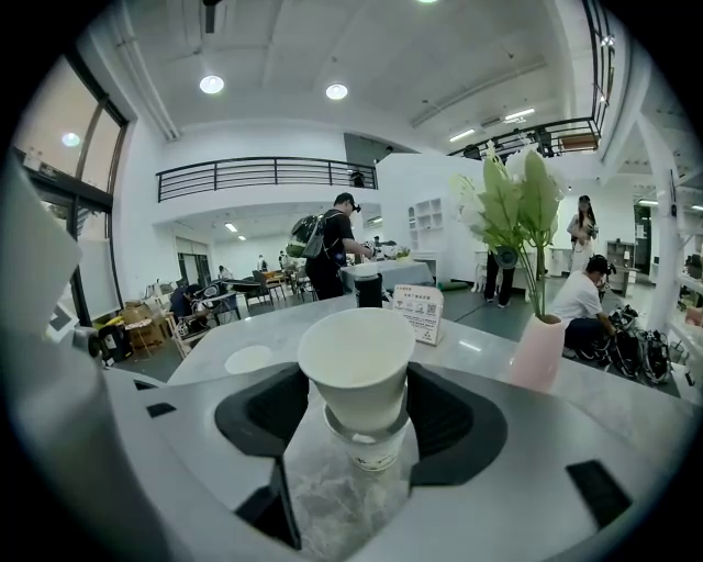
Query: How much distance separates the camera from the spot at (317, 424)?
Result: About 17.1 centimeters.
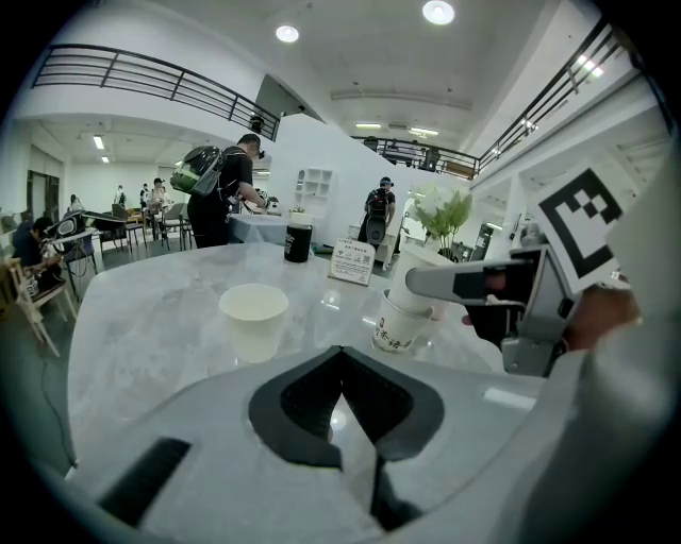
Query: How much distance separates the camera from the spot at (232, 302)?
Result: About 14.5 centimeters.
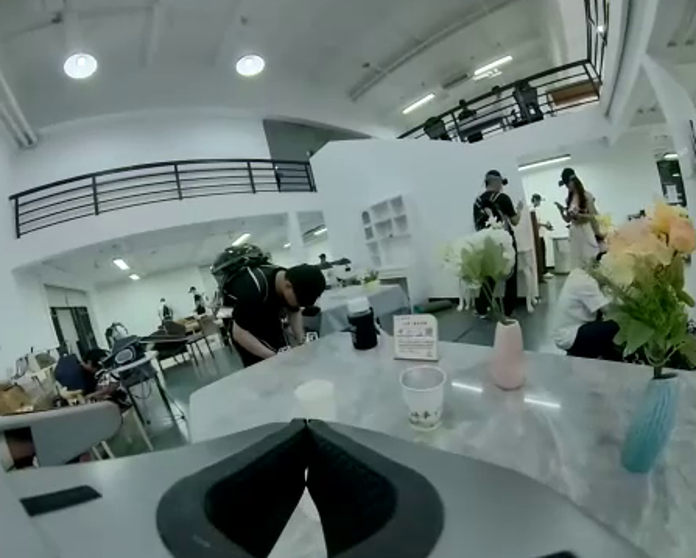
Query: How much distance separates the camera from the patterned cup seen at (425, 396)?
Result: About 31.6 centimeters.
